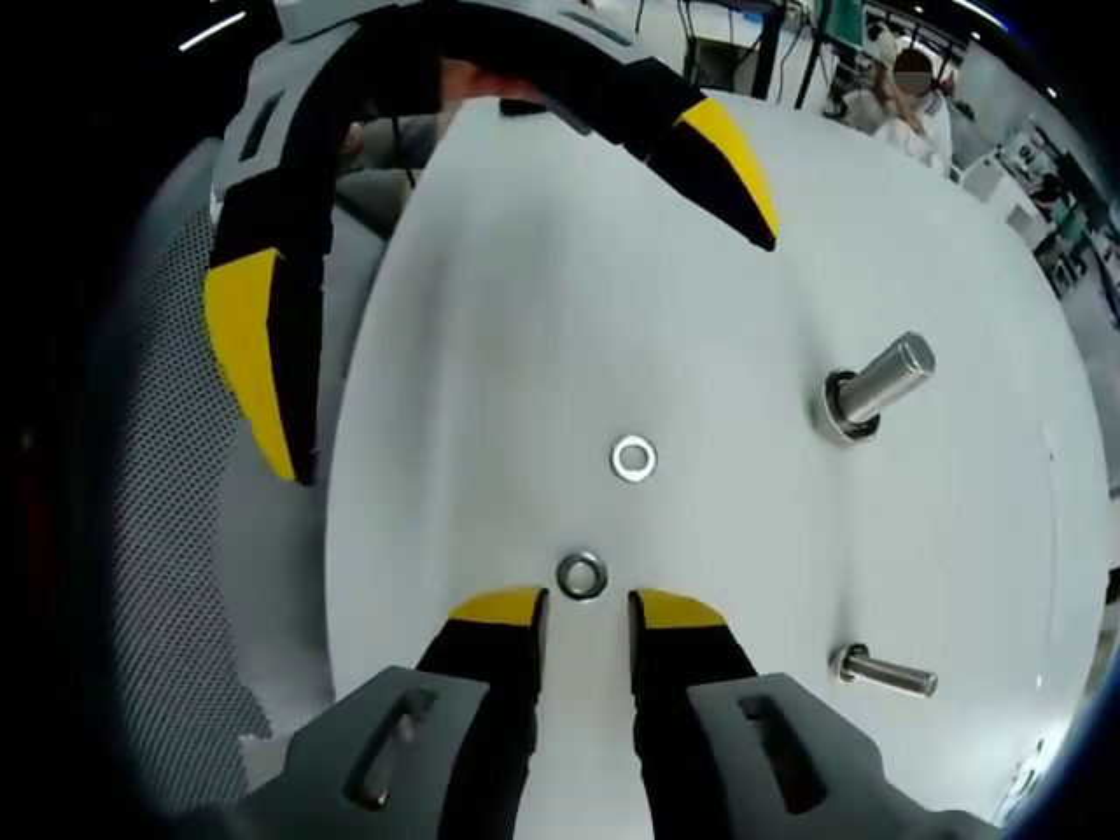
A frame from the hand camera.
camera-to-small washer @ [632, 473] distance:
5.8 in.
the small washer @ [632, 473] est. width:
0.7 in.
